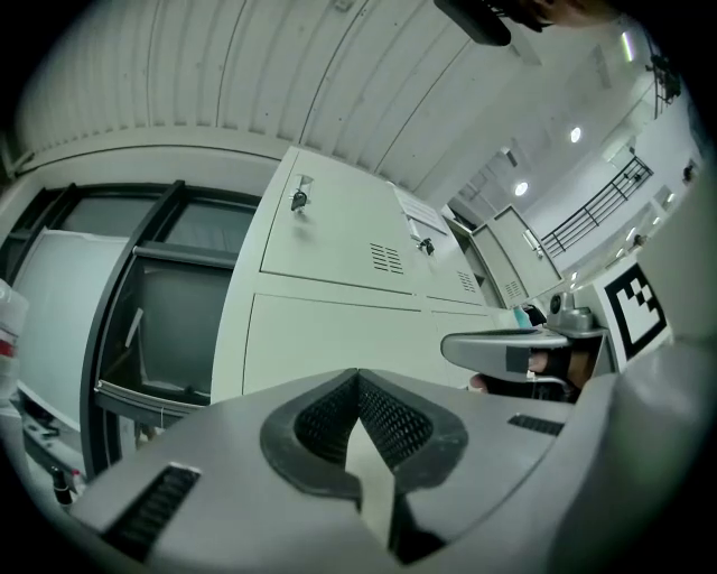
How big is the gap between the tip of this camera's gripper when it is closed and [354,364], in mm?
90

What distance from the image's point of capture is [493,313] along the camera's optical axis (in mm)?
438

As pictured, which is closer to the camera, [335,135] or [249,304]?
[249,304]

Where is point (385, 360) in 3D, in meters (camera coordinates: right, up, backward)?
(0.036, -0.097, -0.211)

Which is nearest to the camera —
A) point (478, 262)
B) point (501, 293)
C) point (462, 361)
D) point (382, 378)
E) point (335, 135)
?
point (382, 378)

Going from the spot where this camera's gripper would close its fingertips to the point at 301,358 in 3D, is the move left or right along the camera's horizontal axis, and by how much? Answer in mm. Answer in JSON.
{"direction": "left", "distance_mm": 68}

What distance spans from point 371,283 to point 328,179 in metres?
0.293

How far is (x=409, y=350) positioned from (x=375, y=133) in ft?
5.414

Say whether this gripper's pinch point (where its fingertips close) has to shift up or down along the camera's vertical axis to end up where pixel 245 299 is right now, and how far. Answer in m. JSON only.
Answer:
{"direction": "up", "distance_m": 0.039}

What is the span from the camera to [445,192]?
1404 millimetres

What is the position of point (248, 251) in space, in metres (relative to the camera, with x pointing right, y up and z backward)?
(-0.143, 0.046, -0.195)

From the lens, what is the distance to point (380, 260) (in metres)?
0.303

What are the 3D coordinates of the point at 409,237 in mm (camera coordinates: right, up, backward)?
(126, 124, -401)

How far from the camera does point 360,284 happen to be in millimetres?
255

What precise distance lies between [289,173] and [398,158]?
149.9 centimetres

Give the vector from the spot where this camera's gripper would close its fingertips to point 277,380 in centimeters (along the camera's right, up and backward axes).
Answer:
(-8.8, -3.9, -3.6)

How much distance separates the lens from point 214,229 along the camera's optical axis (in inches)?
40.32

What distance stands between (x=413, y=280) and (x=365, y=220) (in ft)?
0.535

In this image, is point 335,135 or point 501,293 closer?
point 501,293

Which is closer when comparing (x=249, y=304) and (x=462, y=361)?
(x=462, y=361)

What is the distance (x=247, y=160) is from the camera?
925 mm

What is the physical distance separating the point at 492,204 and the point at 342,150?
222.45 inches

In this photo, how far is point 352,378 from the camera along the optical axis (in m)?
0.096

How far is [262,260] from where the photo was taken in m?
0.201

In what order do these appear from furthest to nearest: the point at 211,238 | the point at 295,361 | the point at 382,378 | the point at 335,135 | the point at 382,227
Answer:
the point at 335,135, the point at 211,238, the point at 382,227, the point at 295,361, the point at 382,378

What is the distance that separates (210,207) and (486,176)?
5928 mm

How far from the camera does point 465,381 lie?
0.837 feet
